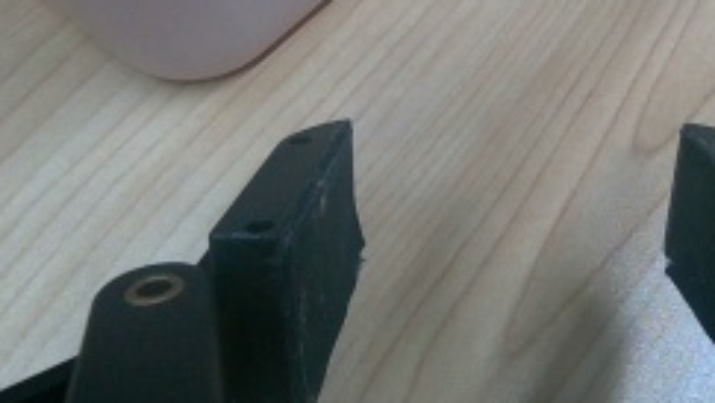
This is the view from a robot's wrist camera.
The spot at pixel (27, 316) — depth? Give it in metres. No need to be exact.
~0.13 m
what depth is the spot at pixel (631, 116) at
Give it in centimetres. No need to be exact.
~13 cm
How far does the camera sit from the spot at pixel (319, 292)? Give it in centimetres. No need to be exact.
~8 cm
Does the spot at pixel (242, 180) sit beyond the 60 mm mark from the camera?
Yes
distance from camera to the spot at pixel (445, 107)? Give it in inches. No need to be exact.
~5 in
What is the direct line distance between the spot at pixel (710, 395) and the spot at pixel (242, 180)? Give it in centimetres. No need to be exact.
~10 cm
